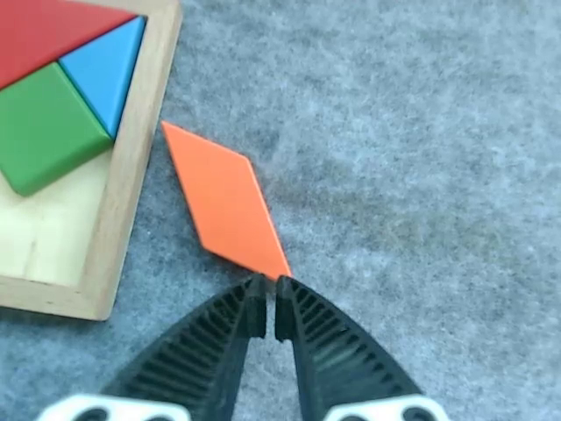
Estimate depth: the point at <289, 345>. I need it in inches. Digits only.
5.5
Distance of the orange parallelogram at <223, 197> from the lens? I need it in inches. Digits only.
5.3
please estimate depth for the point at <55, 187>
I need it in inches. Digits only.
5.5
More than 10 in between the camera and the point at <418, 205>? Answer yes or no.
no
Farther one, the point at <193, 393> or the point at <285, 143>?
point at <285, 143>
how far is the point at <285, 143> from the orange parallelogram at <223, 197> in real life
I need it in inches. Digits only.
1.4
Tell me how far into the scene the point at <281, 351> sits, measured from the camera. I need it in inches. Digits only.
5.5
What's the range from the camera to the point at <201, 274>? I need it in inches. Digits only.
5.5
